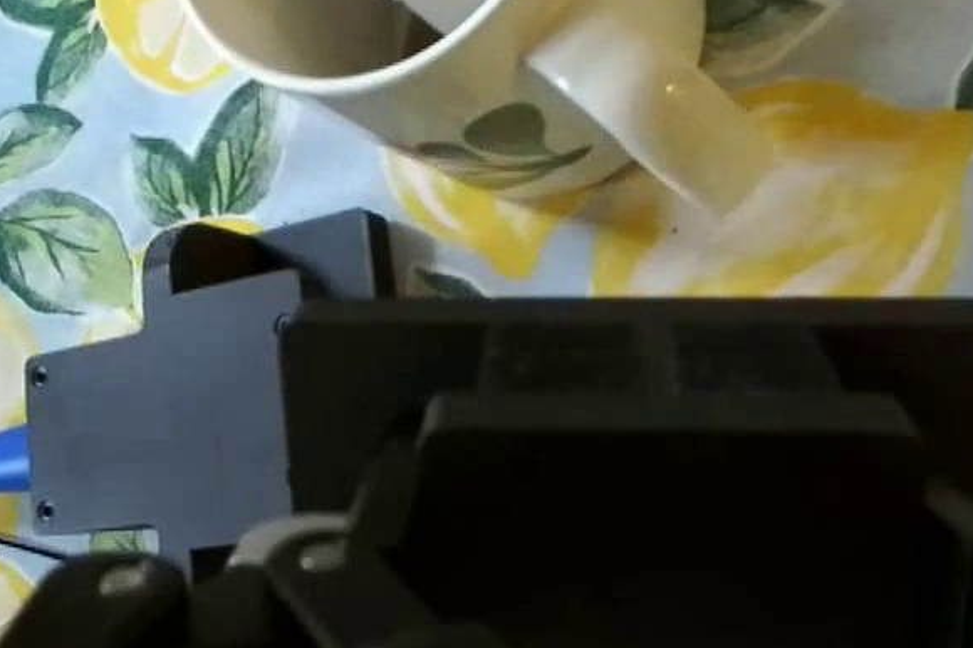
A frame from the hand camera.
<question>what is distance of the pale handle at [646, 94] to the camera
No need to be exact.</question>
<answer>21 cm</answer>
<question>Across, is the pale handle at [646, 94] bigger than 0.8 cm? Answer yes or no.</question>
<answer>yes</answer>
